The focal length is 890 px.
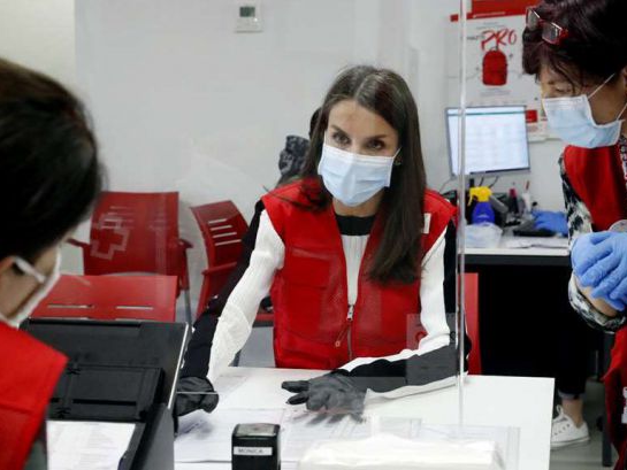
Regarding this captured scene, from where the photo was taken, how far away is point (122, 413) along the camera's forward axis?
118 cm

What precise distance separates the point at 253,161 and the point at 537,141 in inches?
93.8

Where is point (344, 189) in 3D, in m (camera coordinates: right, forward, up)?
(0.06, 1.76, 0.09)

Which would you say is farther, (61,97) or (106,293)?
(106,293)

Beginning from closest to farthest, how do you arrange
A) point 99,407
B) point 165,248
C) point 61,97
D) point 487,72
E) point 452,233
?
point 61,97 → point 99,407 → point 452,233 → point 165,248 → point 487,72

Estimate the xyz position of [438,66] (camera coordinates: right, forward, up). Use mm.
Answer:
(265, 1882, 358)

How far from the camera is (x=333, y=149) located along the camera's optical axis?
69.7 inches

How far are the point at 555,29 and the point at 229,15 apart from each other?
0.81m

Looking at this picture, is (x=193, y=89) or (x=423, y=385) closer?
(x=423, y=385)

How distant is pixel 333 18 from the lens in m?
1.90

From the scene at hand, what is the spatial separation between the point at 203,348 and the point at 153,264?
0.54 metres

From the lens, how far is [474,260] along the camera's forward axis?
3.33 meters

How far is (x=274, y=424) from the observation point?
1235mm

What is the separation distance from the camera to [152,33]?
2.08 m

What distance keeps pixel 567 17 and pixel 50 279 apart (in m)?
0.97

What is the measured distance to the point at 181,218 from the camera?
2.14 meters

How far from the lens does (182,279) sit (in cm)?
206

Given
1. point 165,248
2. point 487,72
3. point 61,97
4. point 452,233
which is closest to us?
point 61,97

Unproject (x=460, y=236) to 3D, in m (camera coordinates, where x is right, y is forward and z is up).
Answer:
(0.28, 1.69, 0.00)

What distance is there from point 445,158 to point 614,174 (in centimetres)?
46

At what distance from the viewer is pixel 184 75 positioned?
2.07 meters

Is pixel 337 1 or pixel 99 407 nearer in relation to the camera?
pixel 99 407

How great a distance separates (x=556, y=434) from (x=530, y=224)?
34.2 inches
